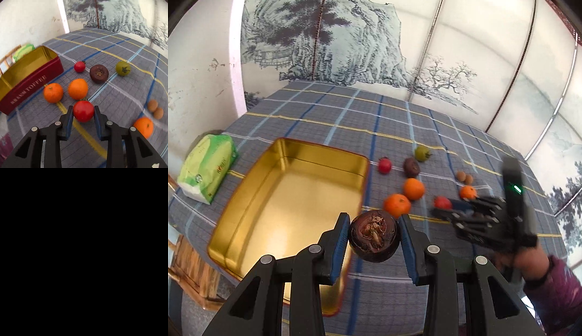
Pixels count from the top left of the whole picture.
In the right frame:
Q1. distance from the plaid tablecloth at pixel (346, 122) to the spot at (391, 204)?
1. 19 cm
2. 13 cm
3. 28 cm
A1. 3. 28 cm

Q2. Estimate how far from the lens the dark purple mangosteen at pixel (373, 238) is.
1. 9 cm
2. 2 cm
3. 1 cm
4. 4 cm
A2. 1. 9 cm

Q3. camera to the plaid tablecloth at pixel (346, 122) distance pls
1. 71 cm
2. 43 cm
3. 16 cm
4. 26 cm
A3. 2. 43 cm

